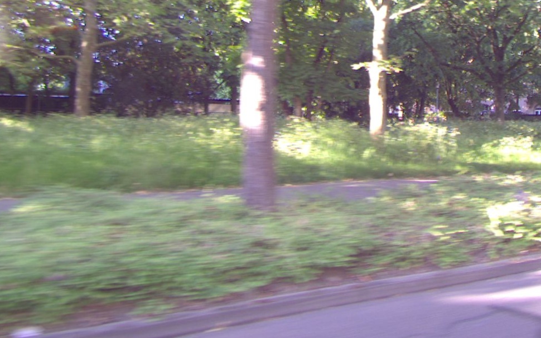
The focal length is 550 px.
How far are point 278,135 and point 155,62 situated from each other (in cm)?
1496

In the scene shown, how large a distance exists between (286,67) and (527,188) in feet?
37.2

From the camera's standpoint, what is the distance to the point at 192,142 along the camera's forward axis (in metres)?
12.8

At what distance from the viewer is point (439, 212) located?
6737 mm

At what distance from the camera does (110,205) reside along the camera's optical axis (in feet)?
20.1

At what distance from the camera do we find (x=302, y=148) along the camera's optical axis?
11.9 metres

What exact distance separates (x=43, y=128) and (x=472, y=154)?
10.8m

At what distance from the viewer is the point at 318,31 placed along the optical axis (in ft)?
57.6

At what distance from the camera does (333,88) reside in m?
17.7

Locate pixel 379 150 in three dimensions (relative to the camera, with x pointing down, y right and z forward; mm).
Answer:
(-459, 2760, 13675)

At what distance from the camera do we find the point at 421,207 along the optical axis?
22.9 feet

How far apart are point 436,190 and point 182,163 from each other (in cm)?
499

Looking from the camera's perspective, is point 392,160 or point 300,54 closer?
point 392,160

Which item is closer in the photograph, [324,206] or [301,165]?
[324,206]

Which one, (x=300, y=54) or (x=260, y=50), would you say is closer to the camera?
(x=260, y=50)

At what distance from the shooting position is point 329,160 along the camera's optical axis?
11431 millimetres

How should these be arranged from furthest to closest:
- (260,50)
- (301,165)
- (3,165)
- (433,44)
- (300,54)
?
(433,44)
(300,54)
(301,165)
(3,165)
(260,50)

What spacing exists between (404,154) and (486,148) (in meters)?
3.02

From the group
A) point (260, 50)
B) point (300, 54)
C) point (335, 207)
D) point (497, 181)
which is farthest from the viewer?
point (300, 54)

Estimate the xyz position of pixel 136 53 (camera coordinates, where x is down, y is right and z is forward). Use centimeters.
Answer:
(-493, -585, 2477)

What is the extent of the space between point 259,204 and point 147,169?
4516mm

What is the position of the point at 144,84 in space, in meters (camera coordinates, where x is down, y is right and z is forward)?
(-4.00, -6.11, 27.50)

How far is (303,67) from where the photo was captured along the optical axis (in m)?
17.7
